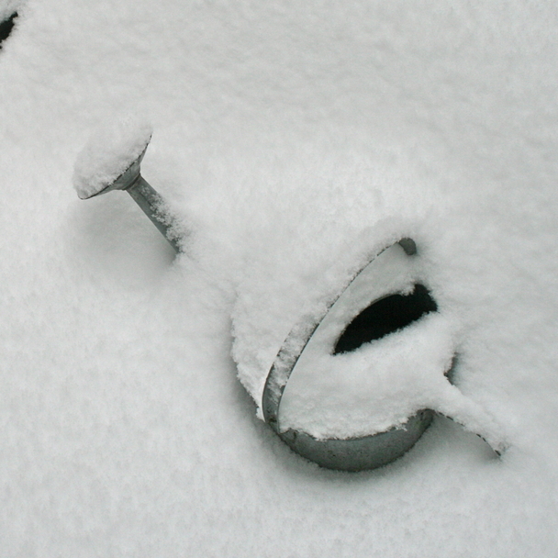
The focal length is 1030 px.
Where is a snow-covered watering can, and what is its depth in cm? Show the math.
Pixel: (334, 342)
Edges: (88, 144), (499, 452)
Size in pixels = sqrt((499 - 88)^2 + (452 - 144)^2) = 514 px
Physical size ≈ 52.0 cm
Distance from the camera = focal length * physical size / size in pixels = 1030 * 52.0 / 514 = 104.2 cm
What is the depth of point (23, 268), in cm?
118.2
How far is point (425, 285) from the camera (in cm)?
108.8
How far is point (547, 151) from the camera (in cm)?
107.0
